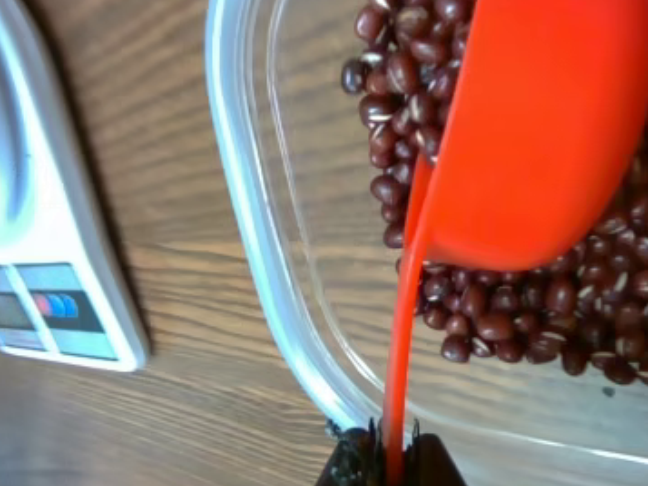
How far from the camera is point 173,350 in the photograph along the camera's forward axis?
0.30 meters

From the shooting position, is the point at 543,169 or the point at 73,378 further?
the point at 73,378

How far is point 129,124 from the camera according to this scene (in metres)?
0.27

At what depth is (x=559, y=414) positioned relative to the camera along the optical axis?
0.568 feet

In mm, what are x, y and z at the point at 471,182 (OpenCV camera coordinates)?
(25, -10, 96)

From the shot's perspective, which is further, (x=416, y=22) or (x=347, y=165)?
(x=347, y=165)

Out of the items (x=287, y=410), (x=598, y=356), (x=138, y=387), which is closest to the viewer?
(x=598, y=356)

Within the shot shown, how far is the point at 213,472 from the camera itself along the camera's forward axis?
0.32m

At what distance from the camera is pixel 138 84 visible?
257 millimetres

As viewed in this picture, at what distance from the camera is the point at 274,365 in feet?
0.84

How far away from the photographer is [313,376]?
0.12m

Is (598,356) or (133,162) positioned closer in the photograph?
(598,356)

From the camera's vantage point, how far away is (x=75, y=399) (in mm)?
394

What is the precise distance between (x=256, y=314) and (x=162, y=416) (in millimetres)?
115

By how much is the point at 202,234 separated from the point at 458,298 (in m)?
0.15

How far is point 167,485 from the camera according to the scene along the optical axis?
1.152 ft

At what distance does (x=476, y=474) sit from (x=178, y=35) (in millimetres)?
196

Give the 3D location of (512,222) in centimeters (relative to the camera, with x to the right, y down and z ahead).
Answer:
(3.3, -0.4, 9.9)

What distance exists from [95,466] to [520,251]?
384mm

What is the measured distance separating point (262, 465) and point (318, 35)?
0.20 metres

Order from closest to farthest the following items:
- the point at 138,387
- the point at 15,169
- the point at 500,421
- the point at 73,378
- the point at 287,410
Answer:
the point at 500,421 → the point at 287,410 → the point at 15,169 → the point at 138,387 → the point at 73,378

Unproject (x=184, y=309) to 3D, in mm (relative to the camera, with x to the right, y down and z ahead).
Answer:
(-64, 31, 285)
